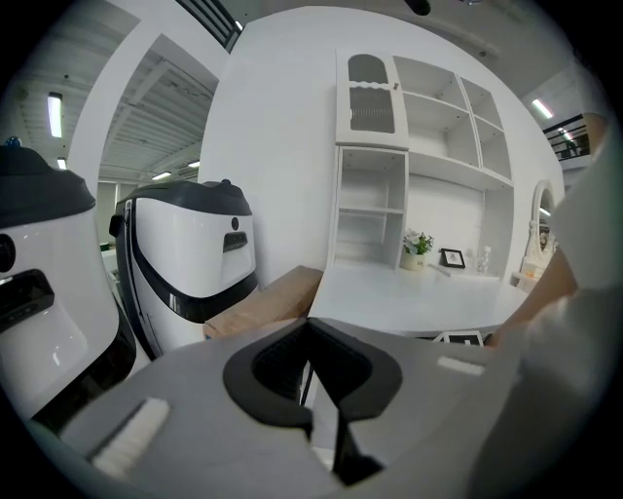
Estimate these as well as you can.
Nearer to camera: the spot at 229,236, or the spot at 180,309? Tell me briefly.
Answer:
The spot at 180,309 is closer.
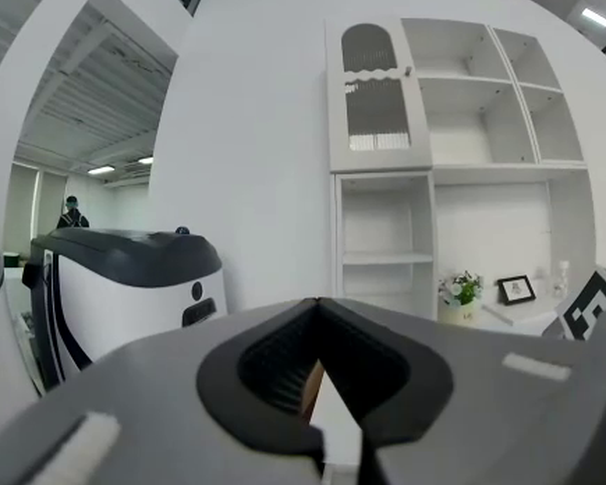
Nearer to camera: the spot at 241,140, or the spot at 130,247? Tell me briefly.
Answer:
The spot at 130,247 is closer.
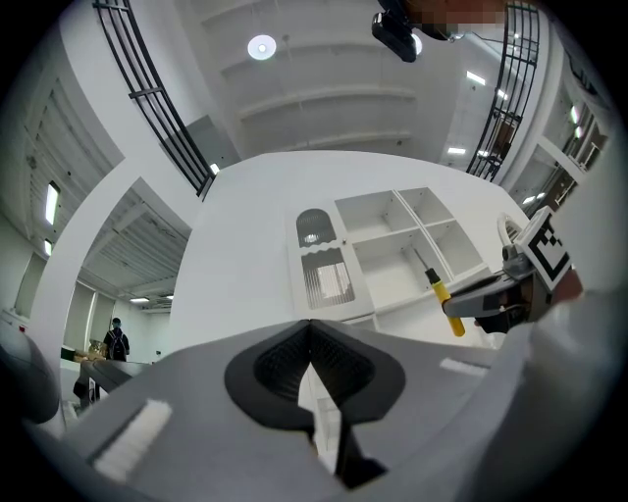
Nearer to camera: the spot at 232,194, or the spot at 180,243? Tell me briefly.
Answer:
The spot at 232,194 is closer.
